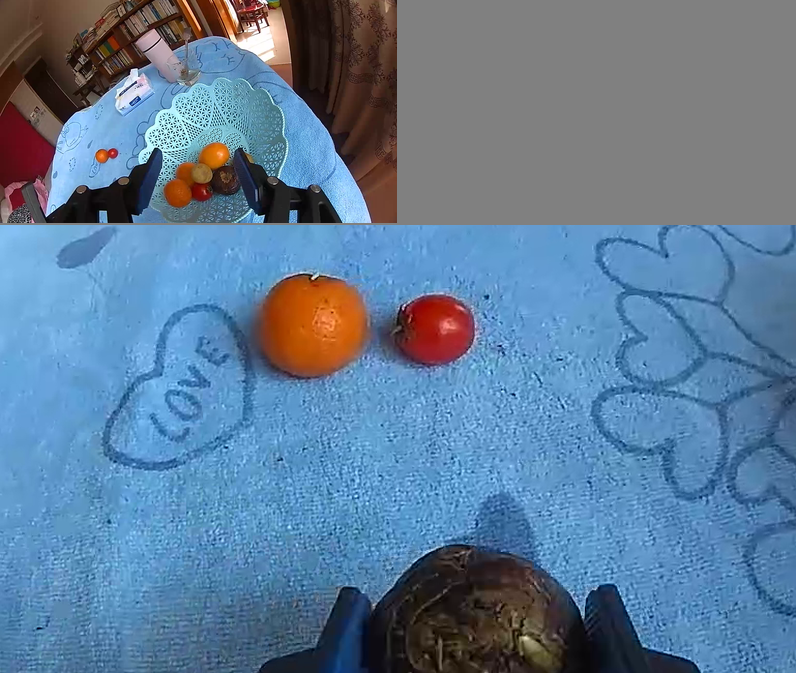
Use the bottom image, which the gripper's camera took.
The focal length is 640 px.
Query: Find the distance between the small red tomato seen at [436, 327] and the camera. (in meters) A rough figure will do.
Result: 0.22
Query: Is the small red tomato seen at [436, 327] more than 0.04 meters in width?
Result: no
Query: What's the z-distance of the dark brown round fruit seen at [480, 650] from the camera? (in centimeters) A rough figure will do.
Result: 10
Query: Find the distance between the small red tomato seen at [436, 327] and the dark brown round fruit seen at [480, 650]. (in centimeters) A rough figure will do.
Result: 14
